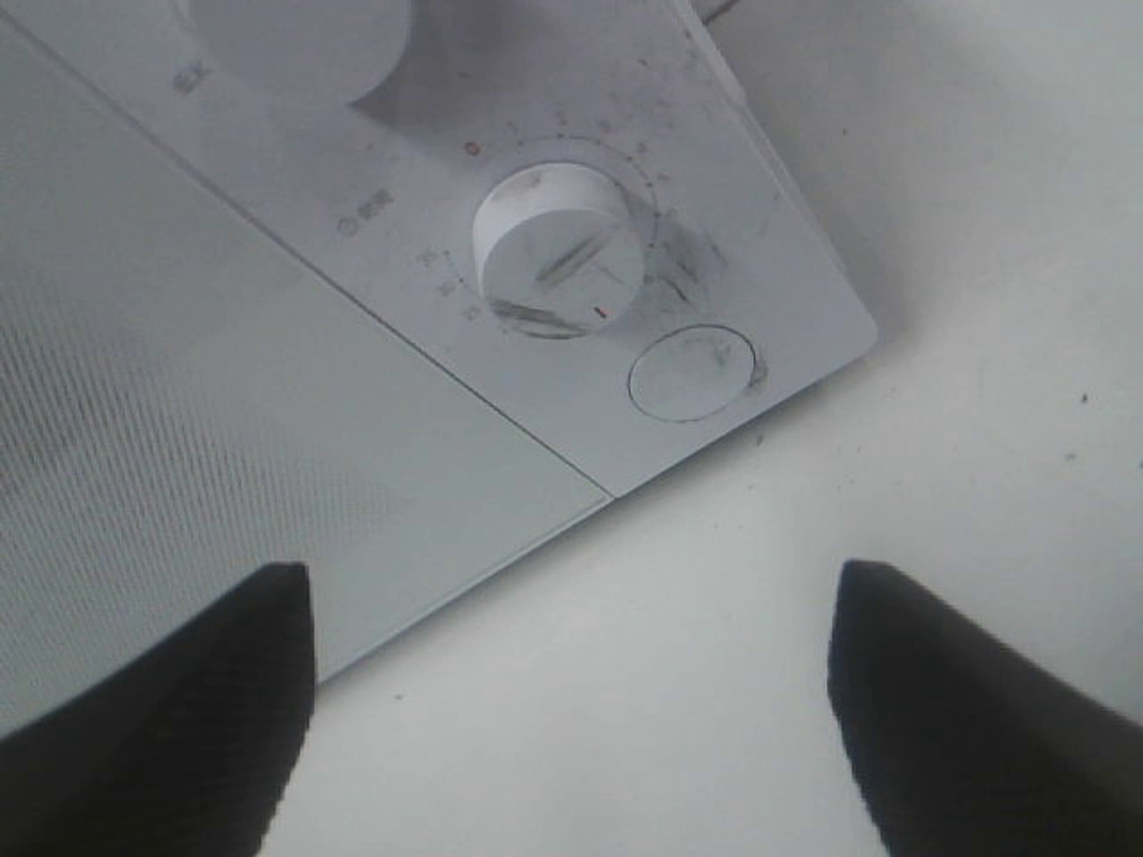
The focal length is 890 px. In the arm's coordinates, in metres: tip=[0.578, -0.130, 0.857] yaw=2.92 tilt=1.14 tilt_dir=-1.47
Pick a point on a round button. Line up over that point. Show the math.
Round button: pixel (695, 374)
Where the gripper would land: (872, 817)
Offset right in the image ≈ -0.010 m
Offset up in the image ≈ 0.103 m
Image right, in the arm's axes = (cos(yaw), sin(yaw)) = (cos(2.92), sin(2.92)) = (-0.976, 0.220)
Image up, in the arm's axes = (-sin(yaw), cos(yaw)) = (-0.220, -0.976)
Move = offset right × image right + offset up × image up = -0.010 × (-0.976, 0.220) + 0.103 × (-0.220, -0.976) = (-0.013, -0.103) m
Goal = tip + move = (0.578, -0.130) + (-0.013, -0.103) = (0.565, -0.233) m
Length of the move = √((-0.013)² + (-0.103)²) = 0.104 m
Already lined up (within 0.02 m)? 0.104 ≥ 0.02, so no
